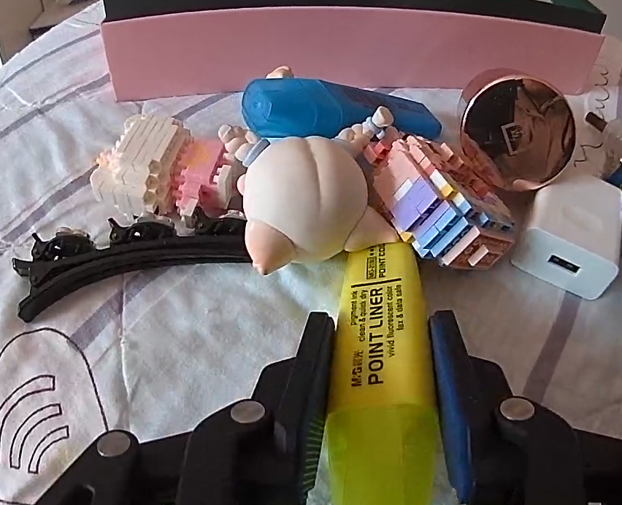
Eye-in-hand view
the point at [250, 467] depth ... 7.0 cm
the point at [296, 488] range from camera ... 6.6 cm
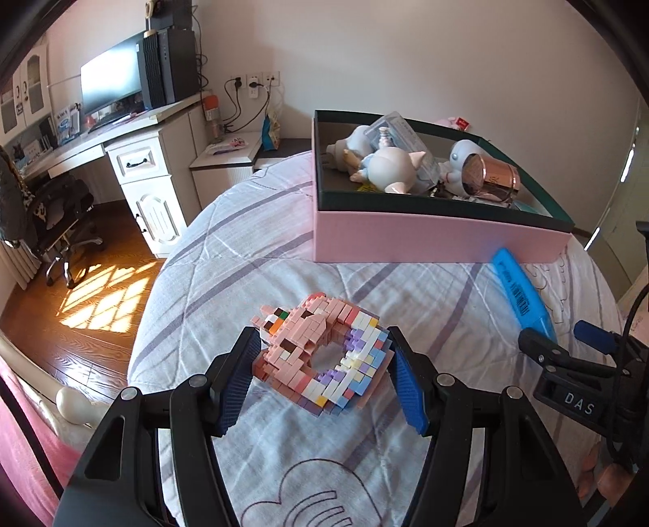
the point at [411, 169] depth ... 17.3 cm
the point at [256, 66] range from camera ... 90.1 cm
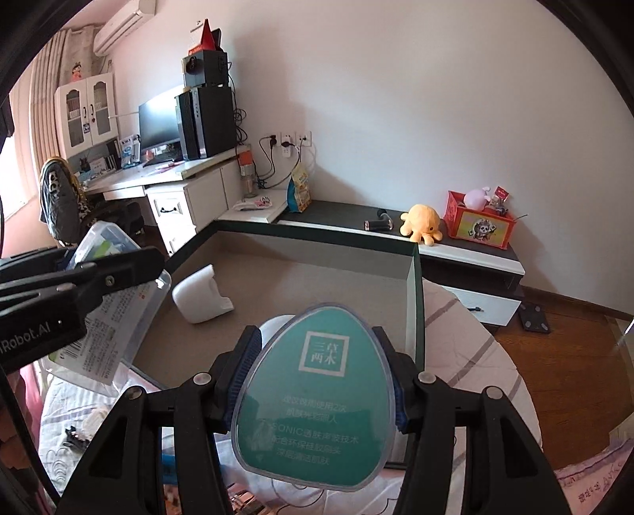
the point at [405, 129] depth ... 94.0 cm
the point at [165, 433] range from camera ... 14.5 cm
